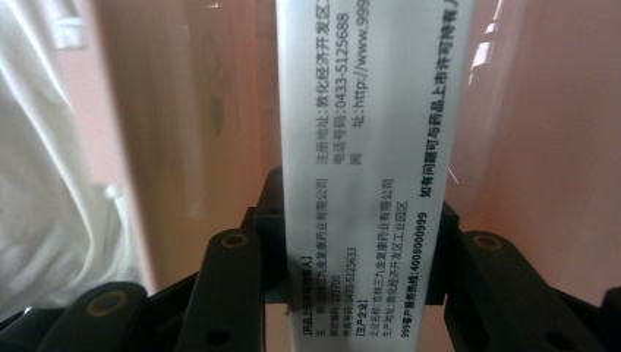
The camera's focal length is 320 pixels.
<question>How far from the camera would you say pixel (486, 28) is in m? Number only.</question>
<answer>0.170</answer>
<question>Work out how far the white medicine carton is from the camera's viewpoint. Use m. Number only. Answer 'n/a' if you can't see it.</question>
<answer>0.065</answer>
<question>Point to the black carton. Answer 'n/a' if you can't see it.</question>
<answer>n/a</answer>
